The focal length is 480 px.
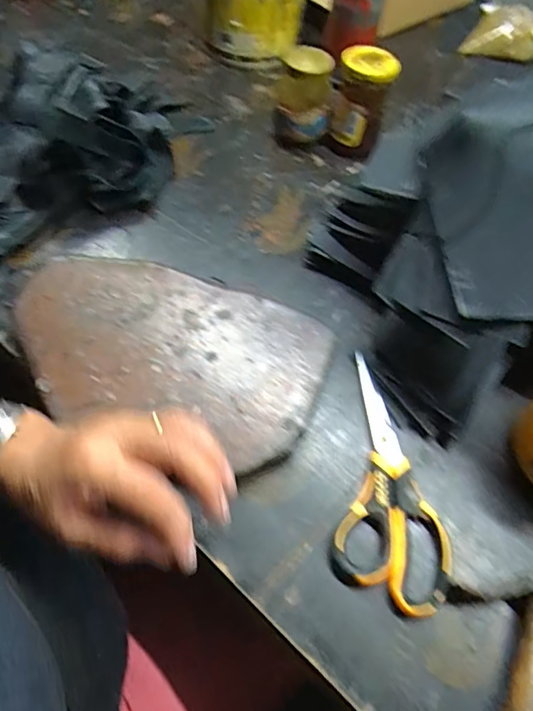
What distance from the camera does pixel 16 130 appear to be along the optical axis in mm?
534

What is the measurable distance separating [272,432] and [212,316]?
121 mm

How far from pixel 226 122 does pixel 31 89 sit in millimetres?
228

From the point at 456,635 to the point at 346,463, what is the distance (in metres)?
0.133

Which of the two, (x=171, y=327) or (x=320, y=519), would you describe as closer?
(x=320, y=519)

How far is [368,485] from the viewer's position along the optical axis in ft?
1.176

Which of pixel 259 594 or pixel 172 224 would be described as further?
pixel 172 224

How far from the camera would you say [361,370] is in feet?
1.366

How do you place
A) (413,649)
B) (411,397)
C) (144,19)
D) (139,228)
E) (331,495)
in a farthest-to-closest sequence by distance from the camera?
(144,19) > (139,228) > (411,397) > (331,495) > (413,649)

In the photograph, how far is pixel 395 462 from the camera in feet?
1.212

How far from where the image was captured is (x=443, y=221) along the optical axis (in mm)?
343

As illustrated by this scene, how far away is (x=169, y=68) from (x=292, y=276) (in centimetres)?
41.8

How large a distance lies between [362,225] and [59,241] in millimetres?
308

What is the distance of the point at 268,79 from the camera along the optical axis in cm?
64.8

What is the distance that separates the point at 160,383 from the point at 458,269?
24.0 cm

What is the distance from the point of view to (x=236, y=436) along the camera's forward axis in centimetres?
36.5

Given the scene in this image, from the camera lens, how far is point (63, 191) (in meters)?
0.503

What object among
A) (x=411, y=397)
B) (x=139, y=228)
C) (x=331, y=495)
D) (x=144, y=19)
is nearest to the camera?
(x=331, y=495)

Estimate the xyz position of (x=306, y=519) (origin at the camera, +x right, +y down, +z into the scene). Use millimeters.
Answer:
(29, 121, 351)

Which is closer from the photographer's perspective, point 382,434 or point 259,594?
point 259,594

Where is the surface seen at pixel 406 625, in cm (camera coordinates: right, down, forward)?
(9.4, 18.1, 31.9)

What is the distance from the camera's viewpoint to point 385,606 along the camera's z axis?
1.071ft

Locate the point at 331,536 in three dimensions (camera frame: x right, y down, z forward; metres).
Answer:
(0.047, 0.131, 0.345)
